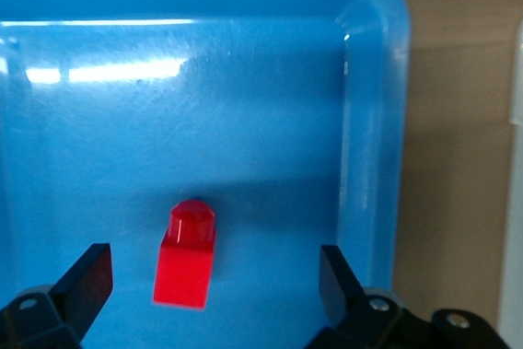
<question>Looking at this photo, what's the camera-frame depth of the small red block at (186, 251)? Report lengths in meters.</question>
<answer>0.199 meters</answer>
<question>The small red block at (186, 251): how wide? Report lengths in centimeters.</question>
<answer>2.9 centimeters</answer>
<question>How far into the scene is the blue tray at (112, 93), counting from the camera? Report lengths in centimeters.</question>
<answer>21.4 centimeters</answer>
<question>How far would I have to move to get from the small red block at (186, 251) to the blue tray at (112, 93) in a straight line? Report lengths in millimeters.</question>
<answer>103 millimeters</answer>
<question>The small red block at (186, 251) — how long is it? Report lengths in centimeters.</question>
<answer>6.0 centimeters</answer>
